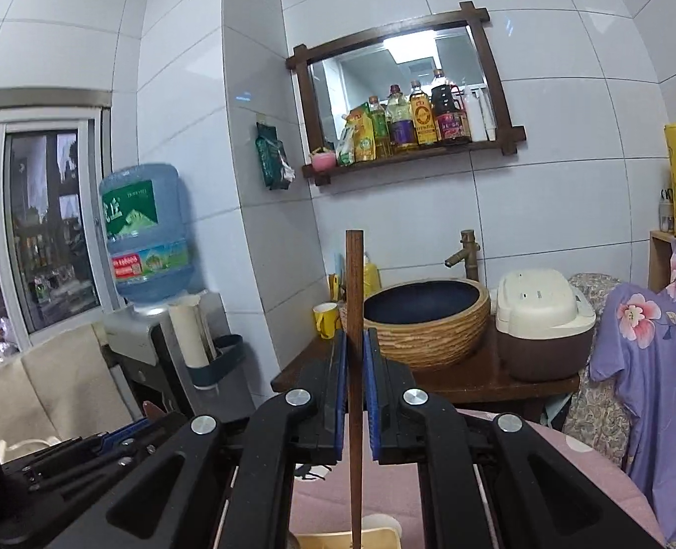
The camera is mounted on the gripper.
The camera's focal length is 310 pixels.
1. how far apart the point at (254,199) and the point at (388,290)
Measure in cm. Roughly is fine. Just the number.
50
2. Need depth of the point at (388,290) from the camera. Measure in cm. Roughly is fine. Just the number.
98
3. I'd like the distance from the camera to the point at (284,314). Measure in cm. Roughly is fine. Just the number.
94
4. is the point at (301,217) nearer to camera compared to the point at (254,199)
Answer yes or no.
No.
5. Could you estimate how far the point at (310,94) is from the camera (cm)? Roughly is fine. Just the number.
100
